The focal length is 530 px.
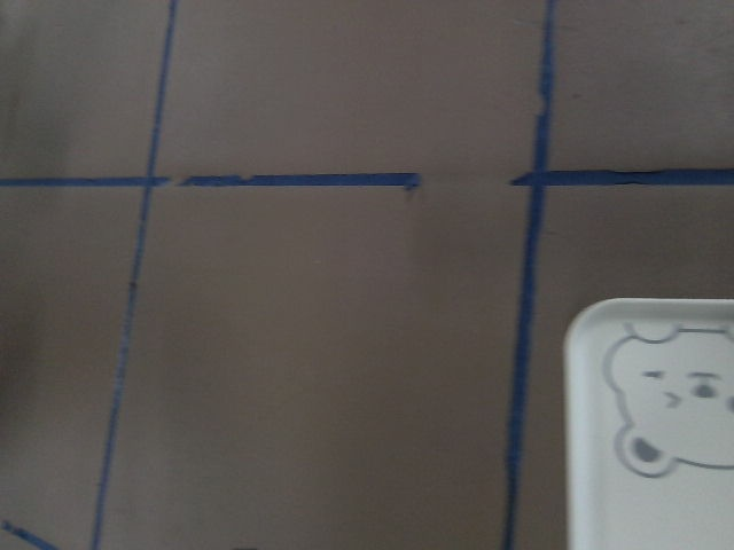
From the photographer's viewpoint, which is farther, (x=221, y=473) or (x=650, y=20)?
(x=221, y=473)

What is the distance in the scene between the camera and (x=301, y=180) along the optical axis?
1.514ft

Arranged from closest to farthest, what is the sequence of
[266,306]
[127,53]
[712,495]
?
[712,495] → [266,306] → [127,53]

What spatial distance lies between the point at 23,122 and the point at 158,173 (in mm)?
283

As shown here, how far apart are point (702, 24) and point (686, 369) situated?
21.5cm

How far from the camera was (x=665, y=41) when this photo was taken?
1.113ft

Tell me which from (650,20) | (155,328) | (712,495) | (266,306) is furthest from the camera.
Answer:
(155,328)

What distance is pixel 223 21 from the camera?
532 mm

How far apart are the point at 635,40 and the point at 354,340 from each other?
0.941 ft

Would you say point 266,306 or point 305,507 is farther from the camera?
point 266,306

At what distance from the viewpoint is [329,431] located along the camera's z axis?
1.369 feet

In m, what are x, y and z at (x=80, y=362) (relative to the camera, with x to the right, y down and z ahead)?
(-0.310, 0.097, 0.571)

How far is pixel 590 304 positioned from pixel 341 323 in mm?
186

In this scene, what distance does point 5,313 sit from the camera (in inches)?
25.63

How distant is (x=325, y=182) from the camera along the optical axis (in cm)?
44.9

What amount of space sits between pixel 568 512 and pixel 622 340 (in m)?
0.112

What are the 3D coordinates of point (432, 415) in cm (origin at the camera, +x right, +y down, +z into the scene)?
(4.6, 10.2, 38.0)

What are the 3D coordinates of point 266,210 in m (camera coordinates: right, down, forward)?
(-0.091, -0.057, 0.475)

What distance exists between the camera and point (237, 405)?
0.463 metres

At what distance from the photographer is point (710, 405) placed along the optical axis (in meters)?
0.302

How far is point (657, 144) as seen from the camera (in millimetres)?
334

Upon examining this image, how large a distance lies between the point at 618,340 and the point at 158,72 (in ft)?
1.702

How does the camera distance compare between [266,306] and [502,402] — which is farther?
[266,306]
